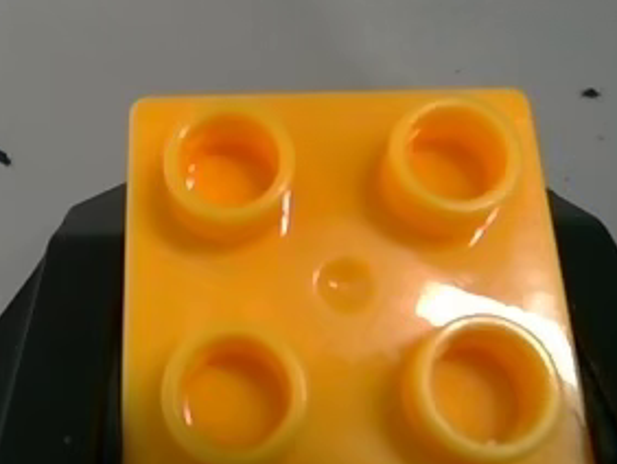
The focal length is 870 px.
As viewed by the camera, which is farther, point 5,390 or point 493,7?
point 493,7

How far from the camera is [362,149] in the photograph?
0.240ft

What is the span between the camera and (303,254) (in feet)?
0.228

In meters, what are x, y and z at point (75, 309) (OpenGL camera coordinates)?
(-0.020, -0.006, -0.072)

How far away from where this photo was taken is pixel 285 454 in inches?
2.50

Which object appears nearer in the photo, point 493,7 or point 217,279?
point 217,279

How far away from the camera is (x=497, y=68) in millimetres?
119

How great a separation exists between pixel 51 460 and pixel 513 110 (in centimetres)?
4.8

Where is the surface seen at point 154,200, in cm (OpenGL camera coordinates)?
(-1.3, 0.3, -7.0)

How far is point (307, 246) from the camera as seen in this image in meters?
0.070

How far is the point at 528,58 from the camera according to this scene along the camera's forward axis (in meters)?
0.120

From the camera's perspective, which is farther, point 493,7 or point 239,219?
point 493,7

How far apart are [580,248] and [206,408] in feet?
0.129

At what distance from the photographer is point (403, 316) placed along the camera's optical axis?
0.068m

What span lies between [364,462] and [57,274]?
0.101 feet

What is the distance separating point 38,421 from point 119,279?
17 millimetres

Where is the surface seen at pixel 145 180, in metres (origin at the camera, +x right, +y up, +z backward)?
(-0.014, 0.004, -0.071)

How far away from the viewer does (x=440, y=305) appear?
6.9cm

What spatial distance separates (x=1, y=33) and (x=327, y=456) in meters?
0.080

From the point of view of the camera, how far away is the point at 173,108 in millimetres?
73
